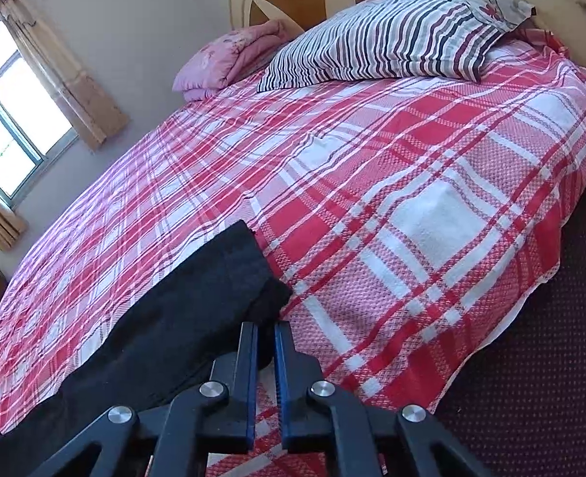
Does the photo show a folded pink blanket?
yes

camera distance: the point at column 489, row 212 less than the striped pillow at column 395, row 38?
yes

Tell me how far into the scene the point at column 344, row 19 sits, measured from the camera. (in m)
0.474 m

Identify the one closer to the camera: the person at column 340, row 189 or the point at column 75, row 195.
I'd need a view that shows the person, and this one doesn't.

